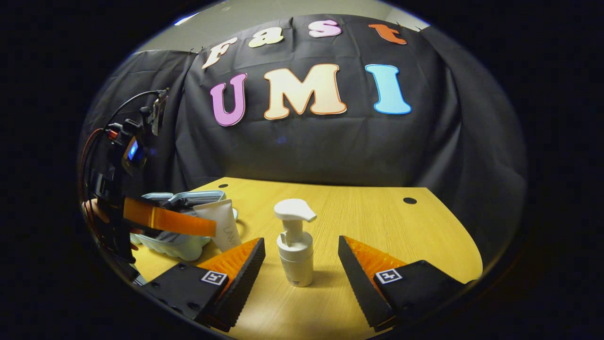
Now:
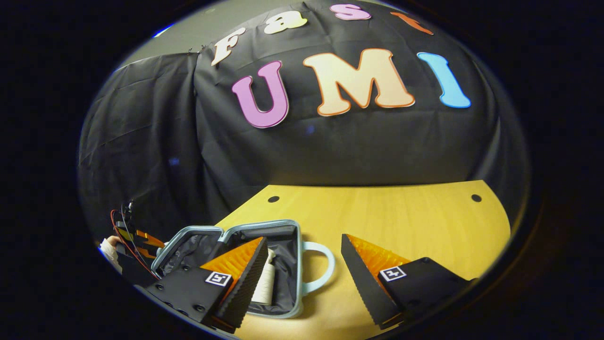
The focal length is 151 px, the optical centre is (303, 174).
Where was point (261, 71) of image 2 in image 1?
[232, 80]
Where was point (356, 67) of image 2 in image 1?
[302, 80]
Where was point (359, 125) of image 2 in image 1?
[294, 128]
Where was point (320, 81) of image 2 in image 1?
[271, 92]
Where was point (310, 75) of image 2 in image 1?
[266, 86]
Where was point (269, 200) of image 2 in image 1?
[219, 186]
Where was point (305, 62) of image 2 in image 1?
[265, 76]
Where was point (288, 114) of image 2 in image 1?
[243, 116]
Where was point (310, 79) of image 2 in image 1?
[266, 89]
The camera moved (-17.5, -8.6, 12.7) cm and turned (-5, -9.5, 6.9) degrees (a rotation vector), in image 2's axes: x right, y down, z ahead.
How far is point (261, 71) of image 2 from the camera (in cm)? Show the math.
In image 1: (232, 80)
Lens distortion: too large to triangulate
Estimated depth ≈ 50.7 cm
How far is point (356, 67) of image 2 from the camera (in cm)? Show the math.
In image 1: (302, 80)
Lens distortion: too large to triangulate
Estimated depth ≈ 41.1 cm
